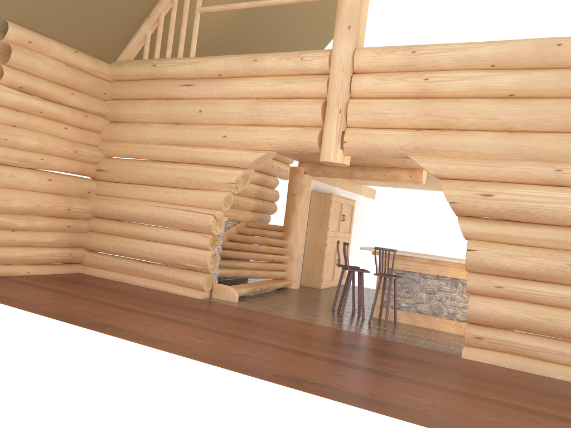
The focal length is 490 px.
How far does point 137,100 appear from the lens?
32.8 feet

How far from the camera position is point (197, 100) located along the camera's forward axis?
9.31 meters

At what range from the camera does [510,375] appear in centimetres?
613

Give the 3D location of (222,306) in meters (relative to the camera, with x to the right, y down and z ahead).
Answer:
(-1.06, 1.58, 8.39)

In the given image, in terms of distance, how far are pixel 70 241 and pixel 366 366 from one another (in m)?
6.85

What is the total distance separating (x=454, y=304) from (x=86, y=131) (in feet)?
25.6

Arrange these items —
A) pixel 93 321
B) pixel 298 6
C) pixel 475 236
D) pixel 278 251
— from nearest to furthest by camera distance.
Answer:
pixel 93 321, pixel 475 236, pixel 278 251, pixel 298 6

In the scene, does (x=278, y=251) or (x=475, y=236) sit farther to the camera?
(x=278, y=251)

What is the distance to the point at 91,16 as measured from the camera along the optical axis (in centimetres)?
929

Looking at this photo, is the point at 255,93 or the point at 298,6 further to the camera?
the point at 298,6

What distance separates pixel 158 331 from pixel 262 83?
4.68m

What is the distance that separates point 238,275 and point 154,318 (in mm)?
3359

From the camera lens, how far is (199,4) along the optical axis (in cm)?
963

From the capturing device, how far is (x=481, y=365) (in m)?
6.46

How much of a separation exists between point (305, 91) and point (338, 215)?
5.21m

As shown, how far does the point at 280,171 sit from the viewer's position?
1351 centimetres

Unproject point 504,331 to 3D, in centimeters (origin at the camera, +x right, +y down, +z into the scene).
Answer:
(297, 159, 670)

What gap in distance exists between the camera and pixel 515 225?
22.3ft

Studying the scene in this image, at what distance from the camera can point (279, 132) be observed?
8.41 meters

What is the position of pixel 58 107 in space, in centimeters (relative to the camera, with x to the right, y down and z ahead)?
(-425, -200, 926)

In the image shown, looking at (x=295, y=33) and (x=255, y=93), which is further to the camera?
(x=295, y=33)

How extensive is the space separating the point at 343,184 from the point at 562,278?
8653 millimetres

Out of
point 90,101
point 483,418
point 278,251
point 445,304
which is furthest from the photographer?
point 278,251
